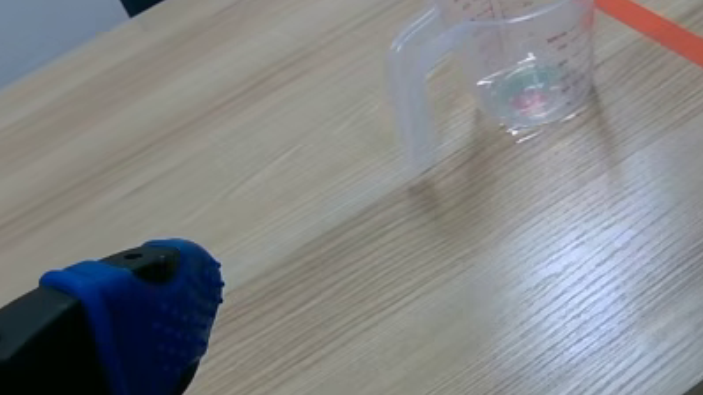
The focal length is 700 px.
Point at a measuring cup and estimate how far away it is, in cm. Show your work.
Position in the image: (518, 30)
Edge pixels: (389, 78), (593, 3)
Size in the image = √((593 − 389)² + (78 − 3)²) = 217 px
Physical size ≈ 11.5 cm
Distance = focal length × physical size ÷ size in the image = 700 × 11.5 ÷ 217 = 37.1 cm
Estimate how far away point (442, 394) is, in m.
0.33
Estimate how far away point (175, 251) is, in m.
0.10
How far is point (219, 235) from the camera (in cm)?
43.2
